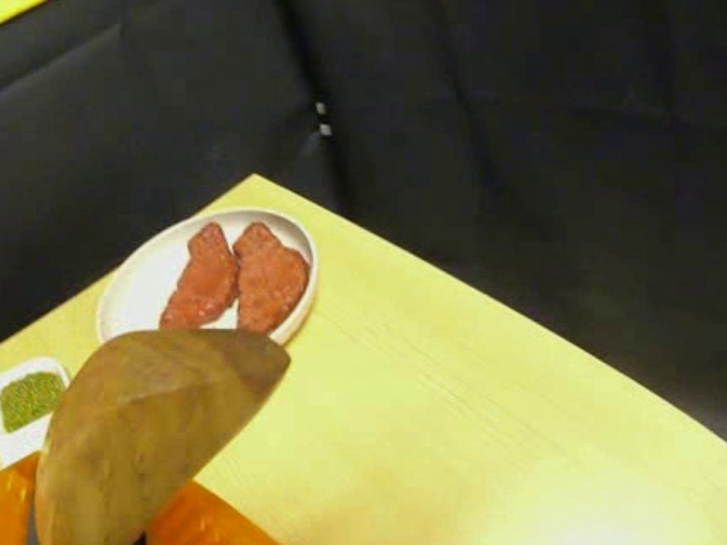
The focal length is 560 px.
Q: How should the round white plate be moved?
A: Grip it by the rim and keep it level so nothing slides off.
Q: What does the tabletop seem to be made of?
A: Light-coloured wood
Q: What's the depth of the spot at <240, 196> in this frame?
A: 592 millimeters
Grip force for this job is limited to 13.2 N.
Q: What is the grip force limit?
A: The grip force limit is 13.2 N.
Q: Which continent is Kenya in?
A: Africa
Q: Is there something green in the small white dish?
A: Yes, there is
